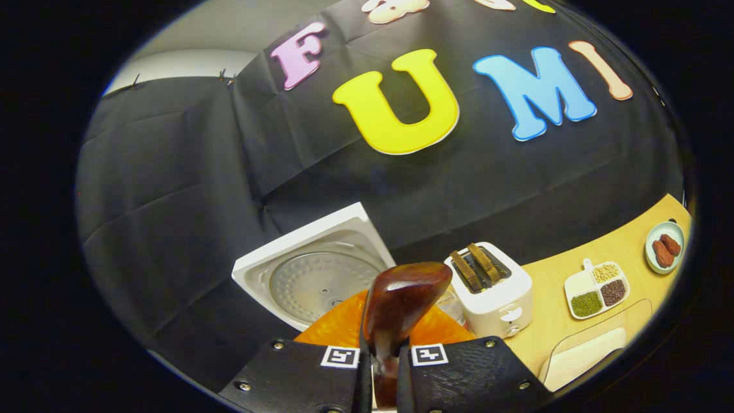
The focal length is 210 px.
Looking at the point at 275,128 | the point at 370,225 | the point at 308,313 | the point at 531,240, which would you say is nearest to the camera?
the point at 370,225

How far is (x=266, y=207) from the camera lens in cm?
69.1

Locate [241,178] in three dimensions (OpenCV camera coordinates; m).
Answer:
(-0.476, -0.119, 0.682)

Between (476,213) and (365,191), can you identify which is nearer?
(476,213)

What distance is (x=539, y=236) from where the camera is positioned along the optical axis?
0.46 m

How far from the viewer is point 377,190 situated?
0.61 meters

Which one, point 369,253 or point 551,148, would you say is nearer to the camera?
point 369,253

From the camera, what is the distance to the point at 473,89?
42.7 cm

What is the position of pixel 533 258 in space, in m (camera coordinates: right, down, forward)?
(0.520, 0.193, 0.486)

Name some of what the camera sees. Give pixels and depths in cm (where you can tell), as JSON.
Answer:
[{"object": "lid", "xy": [316, 277], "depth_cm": 26.9}, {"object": "pale tray", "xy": [581, 355]}, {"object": "spoon", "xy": [401, 299], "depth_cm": 6.5}, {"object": "white toaster", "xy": [491, 290], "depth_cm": 26.9}]

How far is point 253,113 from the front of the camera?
0.67m

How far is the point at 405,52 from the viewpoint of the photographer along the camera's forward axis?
0.45 meters

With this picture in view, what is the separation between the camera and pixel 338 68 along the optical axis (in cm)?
54.5

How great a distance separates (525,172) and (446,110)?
0.29 m

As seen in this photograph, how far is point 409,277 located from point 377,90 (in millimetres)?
610

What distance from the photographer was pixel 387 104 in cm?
52.7

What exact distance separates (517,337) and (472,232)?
1.210 feet

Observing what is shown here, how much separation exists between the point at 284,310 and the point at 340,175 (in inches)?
18.44
